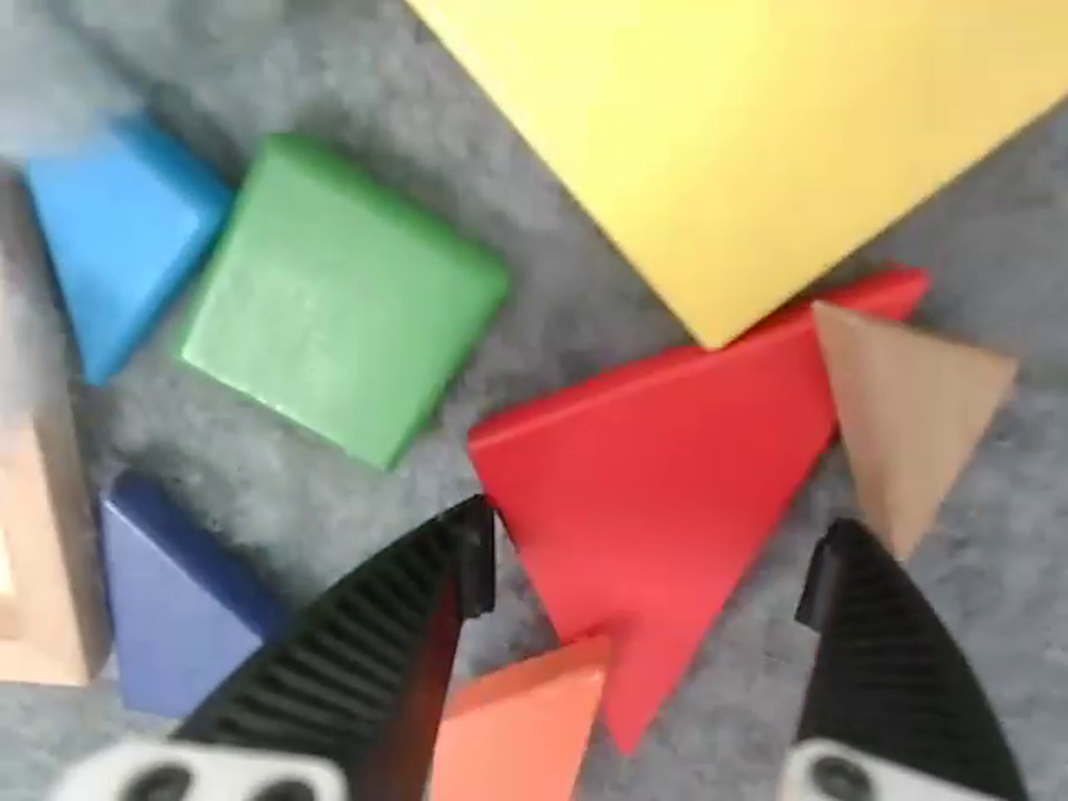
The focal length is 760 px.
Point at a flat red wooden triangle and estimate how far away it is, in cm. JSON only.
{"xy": [668, 484], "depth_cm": 12.1}
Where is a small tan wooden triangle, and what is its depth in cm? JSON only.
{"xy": [910, 408], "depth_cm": 10.2}
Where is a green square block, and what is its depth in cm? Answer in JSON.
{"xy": [341, 319], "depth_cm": 10.6}
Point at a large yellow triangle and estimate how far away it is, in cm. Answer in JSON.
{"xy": [751, 119], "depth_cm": 9.9}
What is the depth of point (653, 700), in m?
0.140
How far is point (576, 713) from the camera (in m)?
0.132
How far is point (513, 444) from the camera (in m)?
0.118
